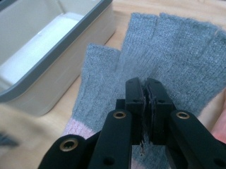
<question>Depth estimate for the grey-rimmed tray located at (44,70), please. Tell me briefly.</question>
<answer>The grey-rimmed tray located at (44,70) lies at roughly 21.2 cm from the camera.</answer>
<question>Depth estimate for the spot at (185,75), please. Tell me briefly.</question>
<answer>The spot at (185,75) lies at roughly 9.9 cm from the camera.</answer>
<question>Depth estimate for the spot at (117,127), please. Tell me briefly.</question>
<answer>The spot at (117,127) lies at roughly 6.2 cm from the camera.</answer>
